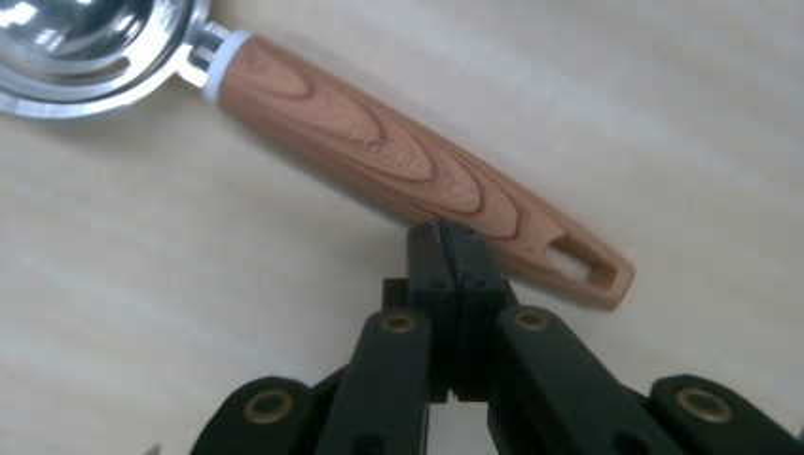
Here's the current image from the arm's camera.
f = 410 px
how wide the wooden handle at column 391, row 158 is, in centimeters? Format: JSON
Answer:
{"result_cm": 2.6}
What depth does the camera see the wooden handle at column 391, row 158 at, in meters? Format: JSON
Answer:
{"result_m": 0.125}
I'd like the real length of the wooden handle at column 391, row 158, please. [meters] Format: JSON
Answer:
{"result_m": 0.143}
